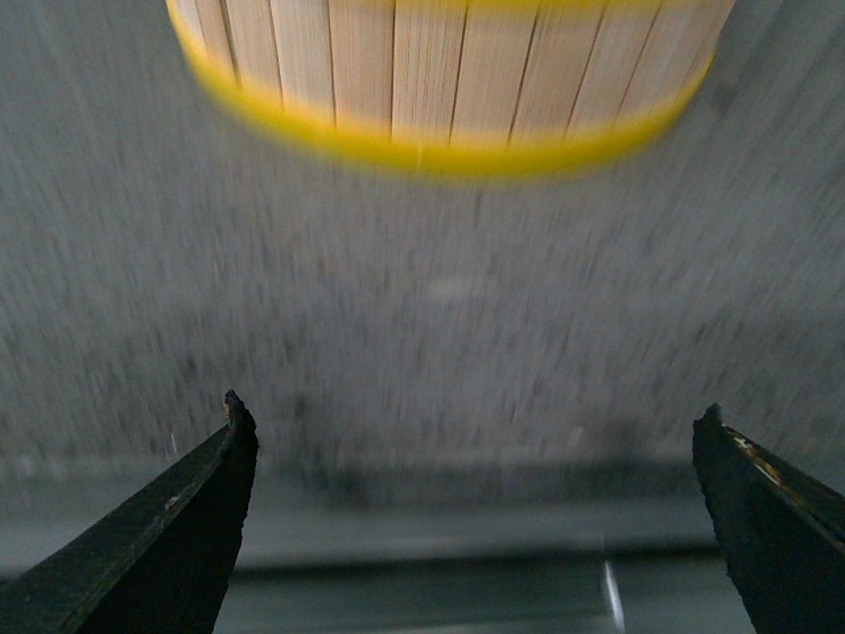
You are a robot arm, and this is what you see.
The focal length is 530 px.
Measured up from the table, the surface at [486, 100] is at 0.03 metres.
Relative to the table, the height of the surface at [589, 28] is 0.05 metres.
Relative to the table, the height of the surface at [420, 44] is 0.05 metres.
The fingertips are 0.02 metres off the table.
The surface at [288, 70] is 0.03 metres above the table.
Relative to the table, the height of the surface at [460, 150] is 0.02 metres.
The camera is 0.11 metres above the table.
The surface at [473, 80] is 0.04 metres above the table.
